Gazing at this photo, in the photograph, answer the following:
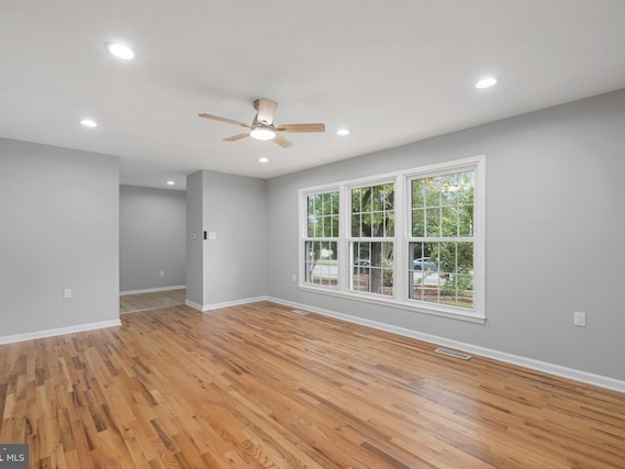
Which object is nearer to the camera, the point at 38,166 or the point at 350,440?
the point at 350,440

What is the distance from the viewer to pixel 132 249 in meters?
7.23

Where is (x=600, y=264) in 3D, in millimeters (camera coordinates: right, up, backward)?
(2509, -259, -2813)

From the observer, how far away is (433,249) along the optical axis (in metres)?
4.02

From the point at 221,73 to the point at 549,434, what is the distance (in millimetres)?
3399

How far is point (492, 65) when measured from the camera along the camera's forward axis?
2.32m

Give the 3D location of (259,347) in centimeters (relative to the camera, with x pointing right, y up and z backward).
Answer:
(-63, -134, -371)

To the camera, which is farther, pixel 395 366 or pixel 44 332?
pixel 44 332

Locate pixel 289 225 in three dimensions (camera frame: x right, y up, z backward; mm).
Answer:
(-452, 168, -6033)

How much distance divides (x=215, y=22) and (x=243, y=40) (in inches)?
8.0

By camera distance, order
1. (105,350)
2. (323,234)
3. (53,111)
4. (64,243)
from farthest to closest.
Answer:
1. (323,234)
2. (64,243)
3. (105,350)
4. (53,111)

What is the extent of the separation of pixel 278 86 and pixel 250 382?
257 centimetres

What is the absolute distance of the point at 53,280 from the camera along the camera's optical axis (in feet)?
13.5

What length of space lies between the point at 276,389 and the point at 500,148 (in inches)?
129

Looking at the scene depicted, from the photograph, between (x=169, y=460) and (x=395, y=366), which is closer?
(x=169, y=460)

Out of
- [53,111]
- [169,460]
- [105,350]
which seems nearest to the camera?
[169,460]

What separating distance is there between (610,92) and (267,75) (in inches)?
115

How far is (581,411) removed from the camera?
7.85 feet

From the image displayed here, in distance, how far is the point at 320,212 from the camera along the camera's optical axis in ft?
18.5

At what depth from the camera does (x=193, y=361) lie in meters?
3.27

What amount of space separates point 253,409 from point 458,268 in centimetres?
277

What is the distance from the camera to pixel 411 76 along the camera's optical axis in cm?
246

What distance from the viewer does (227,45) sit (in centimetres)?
202
